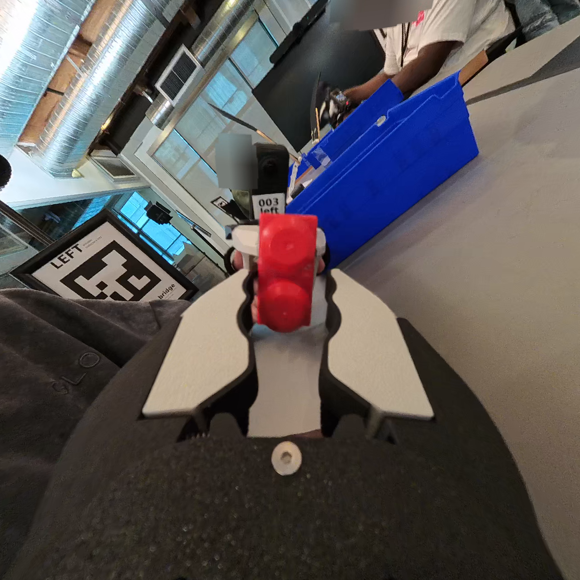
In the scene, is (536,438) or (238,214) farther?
(238,214)

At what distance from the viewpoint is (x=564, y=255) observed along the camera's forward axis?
0.161 m

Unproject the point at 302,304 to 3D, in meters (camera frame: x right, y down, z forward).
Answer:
(0.006, 0.007, 0.113)

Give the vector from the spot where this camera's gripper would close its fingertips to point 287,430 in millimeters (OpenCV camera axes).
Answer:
(-2, 138, 78)

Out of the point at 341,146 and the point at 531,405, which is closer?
the point at 531,405

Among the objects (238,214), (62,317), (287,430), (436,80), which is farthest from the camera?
(238,214)

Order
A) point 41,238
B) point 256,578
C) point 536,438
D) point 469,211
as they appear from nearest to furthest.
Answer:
1. point 256,578
2. point 536,438
3. point 469,211
4. point 41,238

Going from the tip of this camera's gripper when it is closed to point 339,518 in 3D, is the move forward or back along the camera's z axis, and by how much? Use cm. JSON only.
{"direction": "back", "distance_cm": 10.2}

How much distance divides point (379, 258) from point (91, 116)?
390.0cm

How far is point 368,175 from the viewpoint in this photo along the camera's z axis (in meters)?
0.317

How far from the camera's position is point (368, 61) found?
3.074 m

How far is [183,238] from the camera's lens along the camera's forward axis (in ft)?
15.852

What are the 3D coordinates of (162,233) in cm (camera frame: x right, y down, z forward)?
(-252.1, -110.4, 479.5)

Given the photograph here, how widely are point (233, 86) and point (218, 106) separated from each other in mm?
414

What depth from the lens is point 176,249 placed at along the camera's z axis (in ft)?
16.090

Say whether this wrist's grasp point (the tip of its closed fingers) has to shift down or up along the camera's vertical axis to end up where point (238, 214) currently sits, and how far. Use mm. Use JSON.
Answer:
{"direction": "up", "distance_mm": 722}

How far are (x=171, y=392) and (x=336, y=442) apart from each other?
4.4cm

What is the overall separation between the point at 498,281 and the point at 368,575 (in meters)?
0.208

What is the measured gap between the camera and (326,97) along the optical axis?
106.1 centimetres

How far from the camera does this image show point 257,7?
3.743 m

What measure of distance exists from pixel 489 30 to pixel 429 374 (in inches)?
55.10

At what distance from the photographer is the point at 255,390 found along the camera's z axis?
0.252 ft

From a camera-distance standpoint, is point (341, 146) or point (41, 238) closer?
point (341, 146)

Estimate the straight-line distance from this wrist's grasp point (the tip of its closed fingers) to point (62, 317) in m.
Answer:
0.402

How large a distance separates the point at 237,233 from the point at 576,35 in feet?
2.017

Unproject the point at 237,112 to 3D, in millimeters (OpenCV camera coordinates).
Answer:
(-948, -3187, 4377)

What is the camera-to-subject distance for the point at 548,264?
16.4 cm
